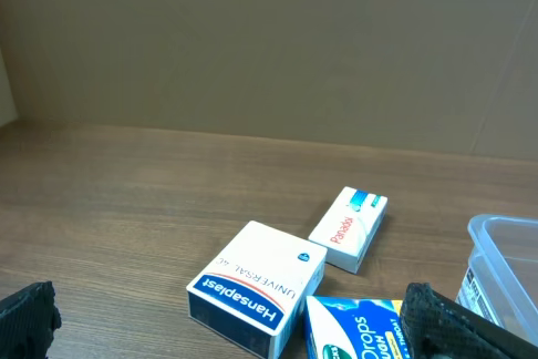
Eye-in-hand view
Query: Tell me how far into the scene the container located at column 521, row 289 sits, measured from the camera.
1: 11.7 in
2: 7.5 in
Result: 2
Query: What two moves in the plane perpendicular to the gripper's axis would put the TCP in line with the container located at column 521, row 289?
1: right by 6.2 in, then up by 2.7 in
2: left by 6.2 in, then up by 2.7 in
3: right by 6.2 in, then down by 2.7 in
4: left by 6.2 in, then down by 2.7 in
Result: 3
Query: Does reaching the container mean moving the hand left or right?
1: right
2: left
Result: 1
